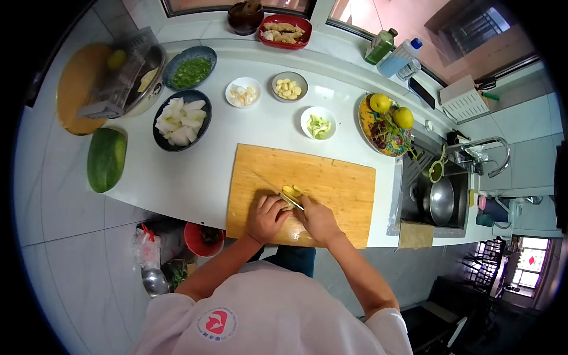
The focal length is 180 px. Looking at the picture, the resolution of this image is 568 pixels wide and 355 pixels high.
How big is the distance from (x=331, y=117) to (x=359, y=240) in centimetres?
40.9

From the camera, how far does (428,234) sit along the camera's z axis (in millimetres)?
650

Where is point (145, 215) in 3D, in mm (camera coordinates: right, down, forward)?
(-967, 196, 900)

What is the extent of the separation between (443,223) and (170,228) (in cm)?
167.0

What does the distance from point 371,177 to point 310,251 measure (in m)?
0.438

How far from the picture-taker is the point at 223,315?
17.1cm

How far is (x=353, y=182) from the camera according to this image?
55.7 centimetres

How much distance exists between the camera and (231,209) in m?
0.491

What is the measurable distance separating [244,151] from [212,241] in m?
1.072

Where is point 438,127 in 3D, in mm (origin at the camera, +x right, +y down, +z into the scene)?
(754, -304, 676)

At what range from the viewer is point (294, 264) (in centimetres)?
63.4

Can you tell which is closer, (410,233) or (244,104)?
(244,104)

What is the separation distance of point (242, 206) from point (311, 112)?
36.2 cm

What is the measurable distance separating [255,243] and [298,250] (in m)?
0.365

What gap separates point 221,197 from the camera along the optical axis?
502 mm

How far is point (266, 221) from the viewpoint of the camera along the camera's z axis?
1.435 ft

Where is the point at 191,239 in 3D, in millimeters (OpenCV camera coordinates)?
(-707, 373, 1097)

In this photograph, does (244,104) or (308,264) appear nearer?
(244,104)

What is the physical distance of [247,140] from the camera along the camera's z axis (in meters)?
0.528

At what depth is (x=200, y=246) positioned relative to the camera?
3.963ft
